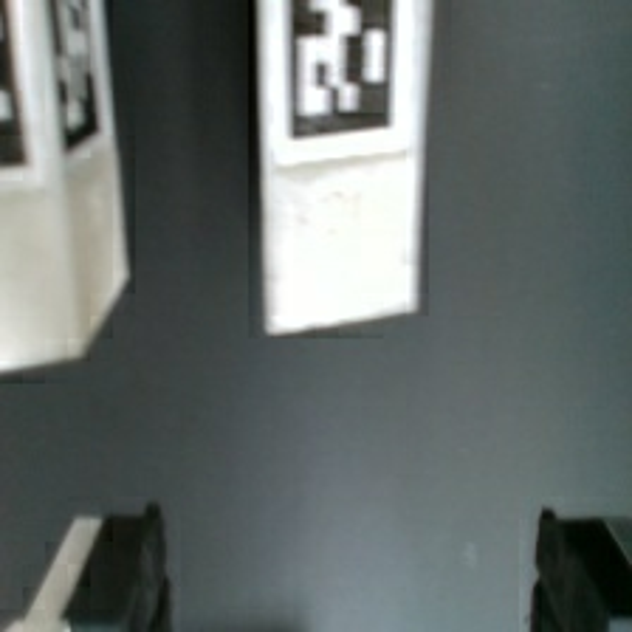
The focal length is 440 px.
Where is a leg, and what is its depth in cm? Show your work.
Pixel: (345, 156)
Endpoints: (260, 167), (421, 167)
Apparent size = 421 − 260 = 161 px
True size ≈ 3.1 cm
Depth = focal length × true size / apparent size = 440 × 3.1 / 161 = 8.5 cm
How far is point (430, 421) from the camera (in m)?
0.133
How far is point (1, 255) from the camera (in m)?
0.080
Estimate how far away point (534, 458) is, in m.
0.140
